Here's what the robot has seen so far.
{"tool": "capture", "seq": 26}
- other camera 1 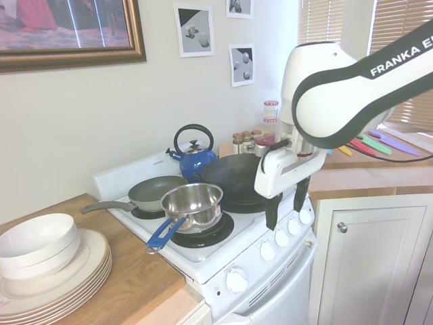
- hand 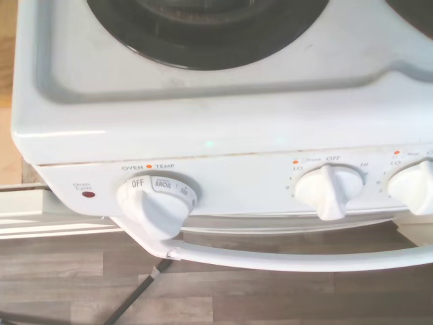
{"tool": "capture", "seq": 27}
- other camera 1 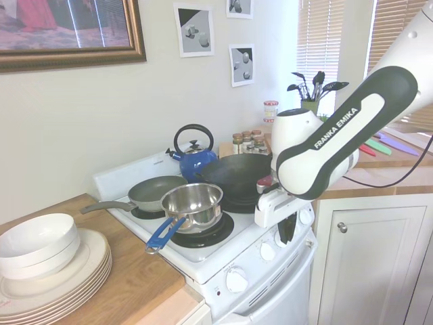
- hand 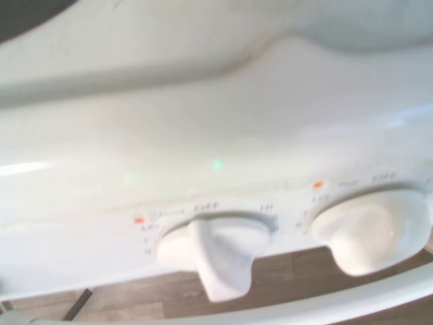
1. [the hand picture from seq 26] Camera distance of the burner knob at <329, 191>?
About 28.7 cm.
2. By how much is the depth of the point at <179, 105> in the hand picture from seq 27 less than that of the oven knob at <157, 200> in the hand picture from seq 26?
17.4 cm.
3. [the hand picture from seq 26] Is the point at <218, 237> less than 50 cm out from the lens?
Nope.
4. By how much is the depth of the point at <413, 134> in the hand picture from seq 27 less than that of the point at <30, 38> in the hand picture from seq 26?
13.8 cm.
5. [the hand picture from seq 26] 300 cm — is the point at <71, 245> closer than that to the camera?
Yep.
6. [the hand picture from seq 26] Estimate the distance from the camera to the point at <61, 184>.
About 30.9 cm.
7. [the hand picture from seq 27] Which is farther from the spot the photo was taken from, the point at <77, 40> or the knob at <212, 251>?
The knob at <212, 251>.
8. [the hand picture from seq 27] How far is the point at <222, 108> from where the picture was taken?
About 12.4 cm.
